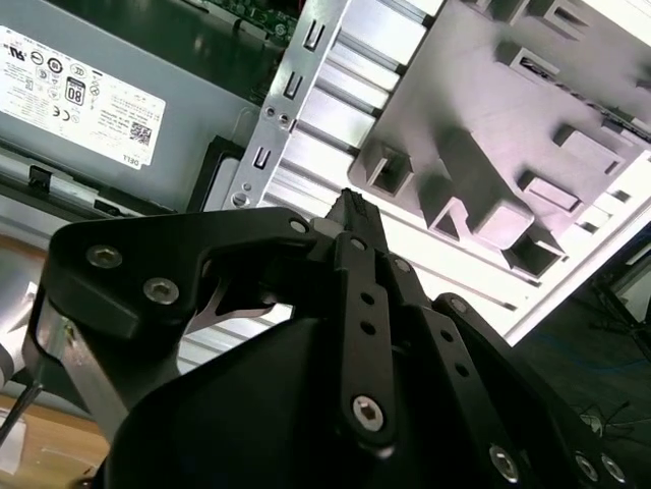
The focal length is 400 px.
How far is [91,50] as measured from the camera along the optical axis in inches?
7.27

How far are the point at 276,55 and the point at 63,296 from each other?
28.9 centimetres

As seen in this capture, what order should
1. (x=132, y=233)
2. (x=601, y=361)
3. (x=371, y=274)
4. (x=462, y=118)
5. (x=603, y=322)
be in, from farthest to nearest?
(x=601, y=361) → (x=603, y=322) → (x=462, y=118) → (x=371, y=274) → (x=132, y=233)

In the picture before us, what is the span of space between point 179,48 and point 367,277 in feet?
0.907

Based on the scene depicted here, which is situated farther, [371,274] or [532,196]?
[532,196]

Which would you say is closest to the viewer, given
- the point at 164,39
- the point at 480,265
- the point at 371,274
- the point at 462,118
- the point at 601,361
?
the point at 371,274

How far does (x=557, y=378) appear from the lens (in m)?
1.712

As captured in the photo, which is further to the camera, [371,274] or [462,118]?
[462,118]

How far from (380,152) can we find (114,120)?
0.205 m

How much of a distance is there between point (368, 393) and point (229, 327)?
442mm

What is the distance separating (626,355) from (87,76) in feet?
6.684

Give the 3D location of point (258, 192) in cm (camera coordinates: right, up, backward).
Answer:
(-3.3, 2.5, -20.4)

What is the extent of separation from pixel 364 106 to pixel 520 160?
0.146 meters

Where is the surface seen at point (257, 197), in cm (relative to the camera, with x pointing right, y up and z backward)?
(-3.4, 2.2, -20.6)

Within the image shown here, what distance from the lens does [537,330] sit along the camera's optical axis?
156.2cm

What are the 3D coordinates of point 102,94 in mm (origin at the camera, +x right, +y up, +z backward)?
(-109, 72, -195)

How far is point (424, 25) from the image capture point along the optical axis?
30.9 centimetres

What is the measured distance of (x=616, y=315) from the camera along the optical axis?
3.887 ft

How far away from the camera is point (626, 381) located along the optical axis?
5.629 feet

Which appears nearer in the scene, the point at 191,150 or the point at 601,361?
the point at 191,150

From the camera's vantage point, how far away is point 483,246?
0.411m

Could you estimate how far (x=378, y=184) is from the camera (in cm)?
34.1

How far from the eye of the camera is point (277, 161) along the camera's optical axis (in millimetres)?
195
